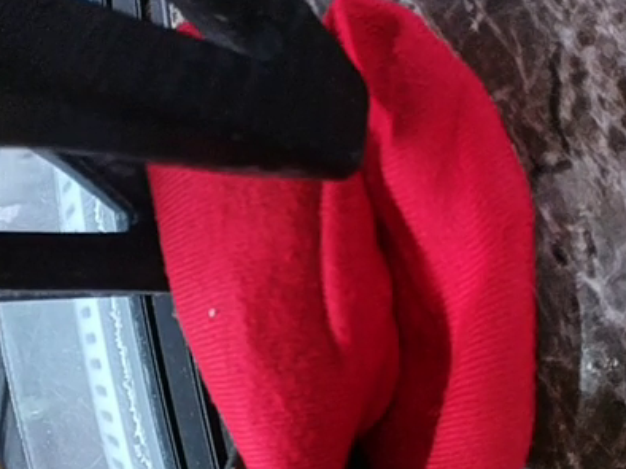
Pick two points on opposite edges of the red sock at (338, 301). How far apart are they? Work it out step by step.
Actual size ≈ 4.7 cm
Edge pixels: (194, 351), (531, 235)
Apparent size = √((531 − 194)² + (351 − 235)²) = 356 px
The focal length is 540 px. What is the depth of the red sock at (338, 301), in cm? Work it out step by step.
Depth = focal length × actual size ÷ apparent size = 540 × 4.7 ÷ 356 = 7.1 cm
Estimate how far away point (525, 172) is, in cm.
6.3
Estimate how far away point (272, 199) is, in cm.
6.9
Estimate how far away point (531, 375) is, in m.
0.07
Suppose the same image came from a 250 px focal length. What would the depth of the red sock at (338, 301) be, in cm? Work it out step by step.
Depth = focal length × actual size ÷ apparent size = 250 × 4.7 ÷ 356 = 3.3 cm
